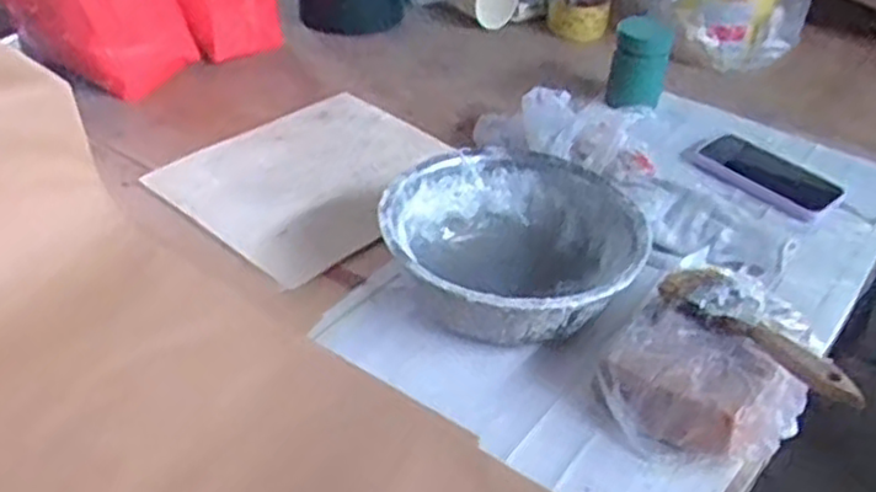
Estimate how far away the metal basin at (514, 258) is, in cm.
73.2
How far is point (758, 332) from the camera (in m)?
0.595
